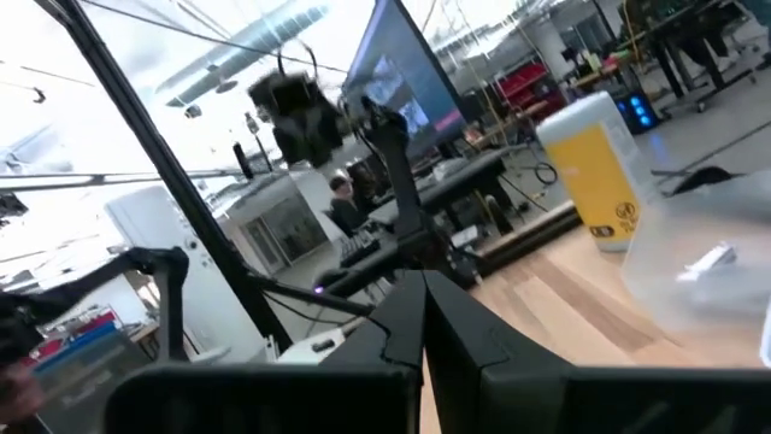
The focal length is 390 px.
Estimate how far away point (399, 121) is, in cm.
84.9
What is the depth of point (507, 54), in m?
5.391
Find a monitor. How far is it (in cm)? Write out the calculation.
Location: (398, 74)
Endpoints: (364, 35), (431, 146)
Size in the image = √((431 − 364)² + (146 − 35)²) = 130 px
True size ≈ 41.3 cm
Distance = focal length × true size ÷ size in the image = 390 × 41.3 ÷ 130 = 123.9 cm
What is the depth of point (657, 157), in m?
3.630
